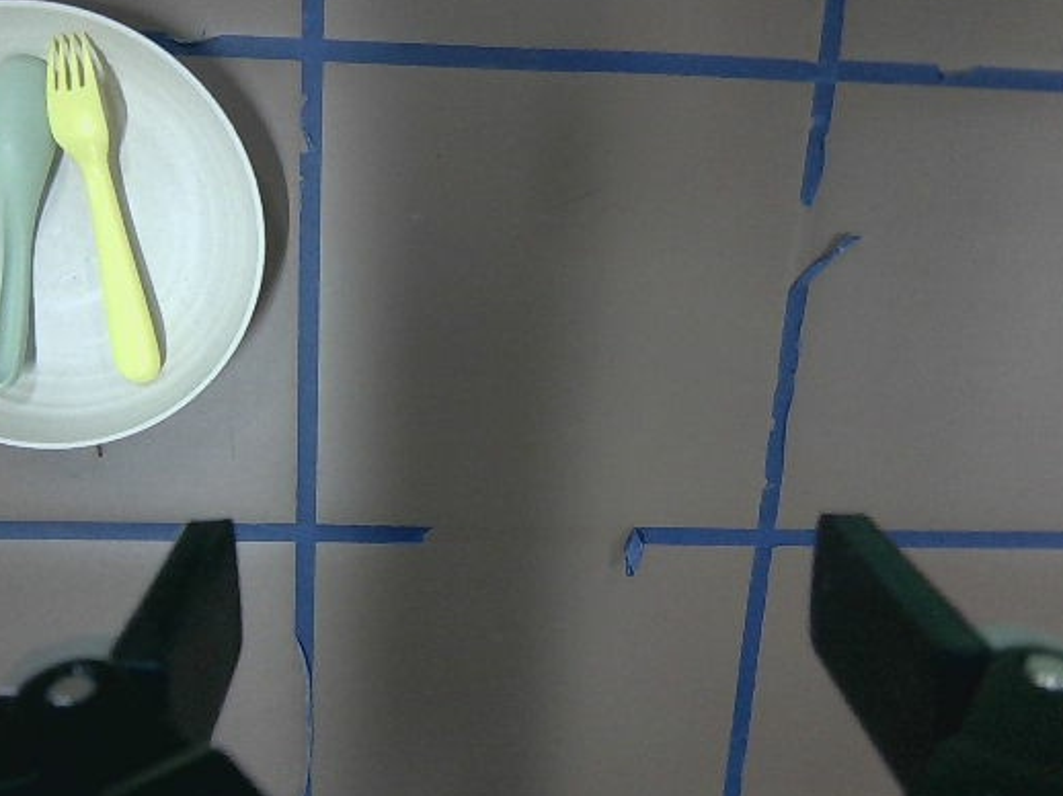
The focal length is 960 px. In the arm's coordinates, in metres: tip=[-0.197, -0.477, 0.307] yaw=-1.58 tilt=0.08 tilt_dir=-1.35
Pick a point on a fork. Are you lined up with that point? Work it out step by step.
Fork: at (74, 103)
Spot straight below the gripper: (441, 272)
Gap right in the image ≈ -0.157 m
Gap up in the image ≈ 0.083 m
Image right, in the arm's axes = (cos(yaw), sin(yaw)) = (cos(-1.58), sin(-1.58)) = (-0.009, -1.000)
Image up, in the arm's axes = (-sin(yaw), cos(yaw)) = (1.000, -0.009)
Move = gap right × image right + gap up × image up = -0.157 × (-0.009, -1.000) + 0.083 × (1.000, -0.009) = (0.084, 0.156) m
Target = tip + move = (-0.197, -0.477) + (0.084, 0.156) = (-0.113, -0.321) m
Distance to move = √(0.084² + 0.156²) = 0.177 m
Lined up (within 0.02 m)? 0.177 ≥ 0.02, so no
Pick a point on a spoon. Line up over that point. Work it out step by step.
Spoon: at (15, 144)
Spot straight below the gripper: (441, 272)
Gap right in the image ≈ -0.186 m
Gap up in the image ≈ 0.065 m
Image right, in the arm's axes = (cos(yaw), sin(yaw)) = (cos(-1.58), sin(-1.58)) = (-0.009, -1.000)
Image up, in the arm's axes = (-sin(yaw), cos(yaw)) = (1.000, -0.009)
Move = gap right × image right + gap up × image up = -0.186 × (-0.009, -1.000) + 0.065 × (1.000, -0.009) = (0.067, 0.185) m
Target = tip + move = (-0.197, -0.477) + (0.067, 0.185) = (-0.130, -0.292) m
Distance to move = √(0.067² + 0.185²) = 0.197 m
Lined up before moving (within 0.02 m)? 0.197 ≥ 0.02, so no
